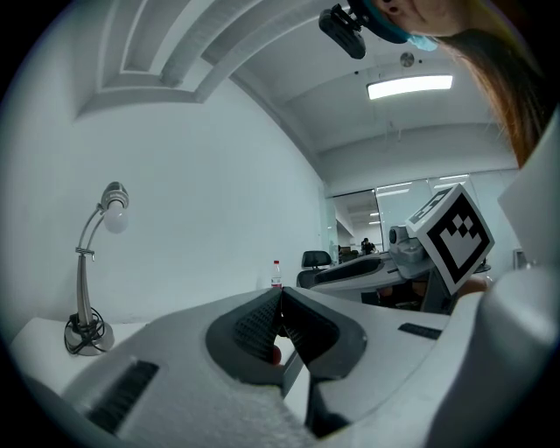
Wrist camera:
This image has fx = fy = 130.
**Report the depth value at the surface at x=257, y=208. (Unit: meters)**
Approximately 0.881 m.

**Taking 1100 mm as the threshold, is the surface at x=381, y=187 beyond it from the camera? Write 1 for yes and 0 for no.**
1

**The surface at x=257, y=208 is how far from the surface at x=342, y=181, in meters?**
Estimated: 2.490 m.

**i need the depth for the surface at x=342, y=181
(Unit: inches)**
105.6 in from the camera.

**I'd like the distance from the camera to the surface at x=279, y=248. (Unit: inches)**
40.7 in from the camera.

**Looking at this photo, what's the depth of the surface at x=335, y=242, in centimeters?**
I'd say 246.0 cm.

